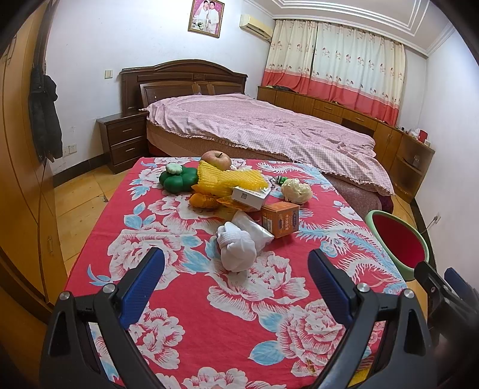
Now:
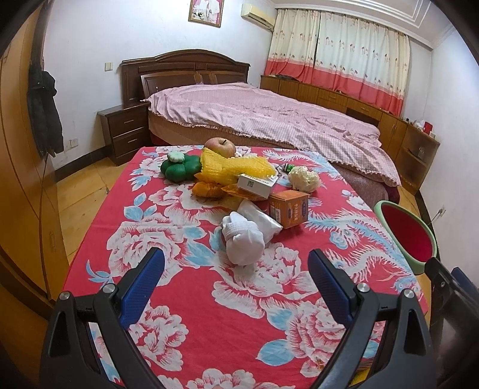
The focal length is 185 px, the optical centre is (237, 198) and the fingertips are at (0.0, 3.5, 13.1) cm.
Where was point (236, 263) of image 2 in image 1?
[230, 269]
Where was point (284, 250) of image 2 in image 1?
[275, 258]
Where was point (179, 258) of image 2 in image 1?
[177, 265]
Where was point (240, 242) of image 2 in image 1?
[233, 250]
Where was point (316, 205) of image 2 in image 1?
[307, 216]
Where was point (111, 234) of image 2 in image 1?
[112, 241]
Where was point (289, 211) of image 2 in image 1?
[280, 221]
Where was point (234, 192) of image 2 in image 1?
[229, 203]
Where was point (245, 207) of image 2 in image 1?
[238, 218]
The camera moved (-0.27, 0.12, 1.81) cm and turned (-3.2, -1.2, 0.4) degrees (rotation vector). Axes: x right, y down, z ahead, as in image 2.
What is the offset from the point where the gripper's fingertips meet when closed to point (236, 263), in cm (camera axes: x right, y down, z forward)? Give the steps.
In image 1: (230, 269)
Lens distortion: small
Corrected for the turn = (230, 269) rotated by (3.2, 1.2, -0.4) degrees = (234, 257)
Shift in y = 257 - 263 = -6 px, too small to triangulate
Estimated depth ~ 21.7 cm
Right of the camera ~ -0.1 cm
Down from the camera ~ 8.0 cm
From the fingertips = (right, down, depth) - fingertips = (-0.1, 8.0, 21.7) - (0.0, 3.5, 13.1) = (-0.1, 4.5, 8.6) cm
If I closed now, would that point be between the fingertips? no
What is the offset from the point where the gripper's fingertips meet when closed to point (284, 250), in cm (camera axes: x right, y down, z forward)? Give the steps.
In image 1: (275, 258)
Lens distortion: small
Corrected for the turn = (275, 258) rotated by (3.2, 1.2, -0.4) degrees = (279, 247)
Shift in x = 279 - 284 = -5 px, too small to triangulate
Estimated depth ~ 24.9 cm
Right of the camera ~ 6.7 cm
Down from the camera ~ 7.4 cm
From the fingertips = (right, down, depth) - fingertips = (6.7, 7.4, 24.9) - (0.0, 3.5, 13.1) = (6.7, 3.9, 11.8) cm
If I closed now, would that point be between the fingertips? no
